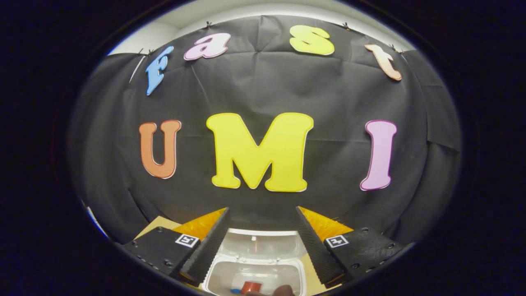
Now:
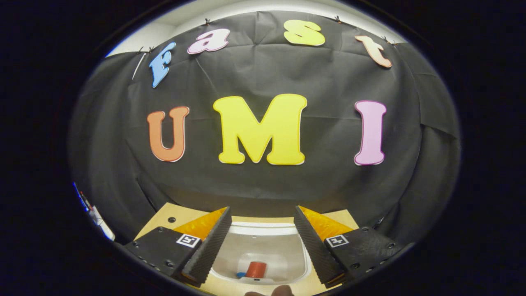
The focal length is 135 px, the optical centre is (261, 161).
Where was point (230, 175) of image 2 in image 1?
[224, 198]
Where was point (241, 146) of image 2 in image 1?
[236, 170]
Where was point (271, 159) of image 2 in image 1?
[270, 186]
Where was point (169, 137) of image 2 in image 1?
[160, 152]
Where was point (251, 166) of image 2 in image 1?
[247, 192]
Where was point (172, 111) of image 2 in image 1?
[163, 124]
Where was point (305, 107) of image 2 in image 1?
[310, 129]
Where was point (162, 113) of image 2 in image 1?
[154, 125]
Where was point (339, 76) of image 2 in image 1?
[349, 92]
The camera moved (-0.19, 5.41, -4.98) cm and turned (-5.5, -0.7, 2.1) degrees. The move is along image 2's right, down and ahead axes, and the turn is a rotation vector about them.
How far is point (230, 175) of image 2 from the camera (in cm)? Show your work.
Match in image 1: (224, 198)
Lens distortion: too large to triangulate
Depth by eye ≈ 51.6 cm
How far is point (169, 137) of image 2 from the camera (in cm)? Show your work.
Match in image 1: (160, 152)
Lens distortion: too large to triangulate
Depth by eye ≈ 48.4 cm
